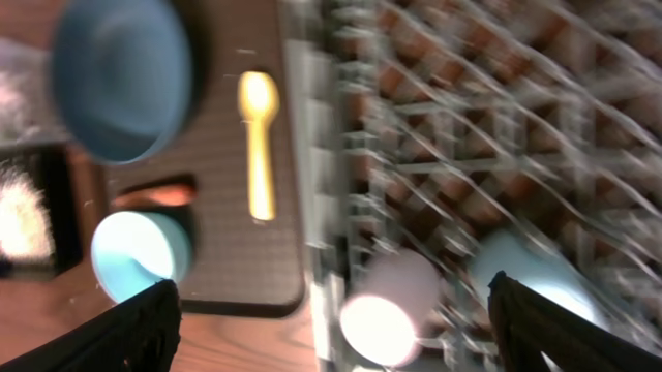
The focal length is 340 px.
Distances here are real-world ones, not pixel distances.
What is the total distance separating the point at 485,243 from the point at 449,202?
0.161 feet

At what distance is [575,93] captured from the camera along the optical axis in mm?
268

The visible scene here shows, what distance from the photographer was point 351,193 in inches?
13.40

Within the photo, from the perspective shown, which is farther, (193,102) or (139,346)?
(193,102)

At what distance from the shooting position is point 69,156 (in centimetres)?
46.7

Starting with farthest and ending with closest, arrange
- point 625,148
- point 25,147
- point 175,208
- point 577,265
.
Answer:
point 25,147 > point 175,208 > point 577,265 > point 625,148

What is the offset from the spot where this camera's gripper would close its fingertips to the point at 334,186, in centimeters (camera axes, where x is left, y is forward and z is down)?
(-0.6, 20.9, -3.3)

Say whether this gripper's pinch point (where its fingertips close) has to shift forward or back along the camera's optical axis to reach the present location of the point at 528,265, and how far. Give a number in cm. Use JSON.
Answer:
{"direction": "forward", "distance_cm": 15.7}

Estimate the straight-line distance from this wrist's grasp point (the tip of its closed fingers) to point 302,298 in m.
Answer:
0.299

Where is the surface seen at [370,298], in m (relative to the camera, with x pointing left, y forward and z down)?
(-0.032, 0.252, 0.086)

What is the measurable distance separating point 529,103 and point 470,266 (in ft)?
0.499

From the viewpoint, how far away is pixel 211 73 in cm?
38.2

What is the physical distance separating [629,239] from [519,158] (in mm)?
105

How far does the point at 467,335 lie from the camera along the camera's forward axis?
32.2cm

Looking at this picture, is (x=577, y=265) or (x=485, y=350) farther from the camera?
(x=485, y=350)

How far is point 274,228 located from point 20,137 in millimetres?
332

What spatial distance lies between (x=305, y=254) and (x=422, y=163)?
159 mm

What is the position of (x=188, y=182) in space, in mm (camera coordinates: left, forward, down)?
(170, 409, -2)

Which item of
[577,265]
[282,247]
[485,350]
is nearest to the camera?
[577,265]

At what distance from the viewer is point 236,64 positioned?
0.371 metres

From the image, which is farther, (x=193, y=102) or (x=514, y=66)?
(x=193, y=102)

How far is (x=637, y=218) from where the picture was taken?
0.265m

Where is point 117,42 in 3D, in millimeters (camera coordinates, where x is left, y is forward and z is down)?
(263, 416, -177)

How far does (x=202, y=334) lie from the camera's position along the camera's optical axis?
0.438m

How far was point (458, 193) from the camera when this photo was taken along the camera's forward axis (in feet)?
1.025

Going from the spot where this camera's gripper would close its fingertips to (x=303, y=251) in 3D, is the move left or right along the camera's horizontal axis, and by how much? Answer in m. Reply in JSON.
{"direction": "left", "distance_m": 0.027}

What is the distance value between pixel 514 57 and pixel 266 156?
0.832 feet
